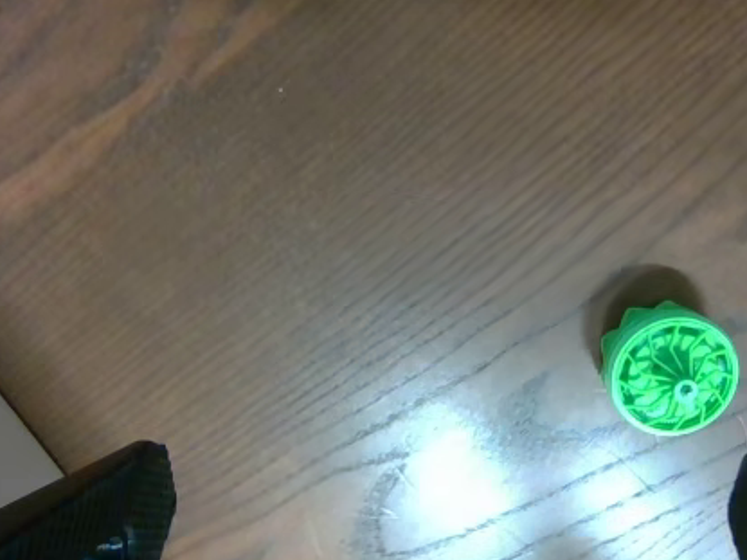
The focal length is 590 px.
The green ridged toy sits 22.8 cm from the camera.
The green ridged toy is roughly 5.3 cm across.
